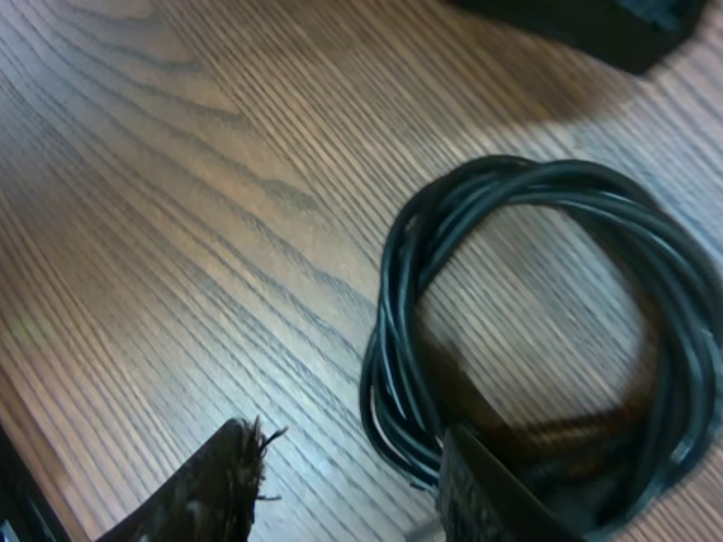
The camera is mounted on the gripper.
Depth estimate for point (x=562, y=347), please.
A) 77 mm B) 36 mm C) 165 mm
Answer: C) 165 mm
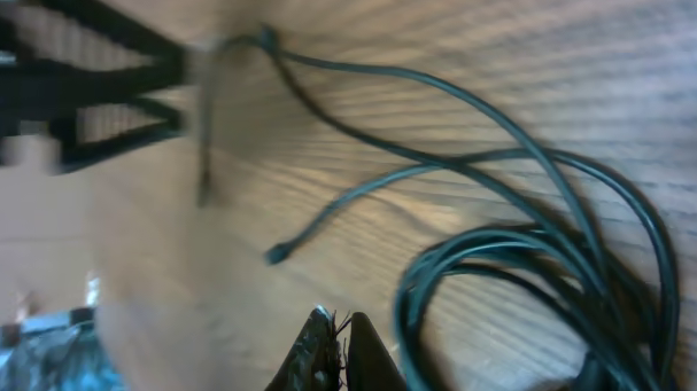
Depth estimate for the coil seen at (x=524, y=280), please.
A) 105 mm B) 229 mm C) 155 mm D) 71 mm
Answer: C) 155 mm
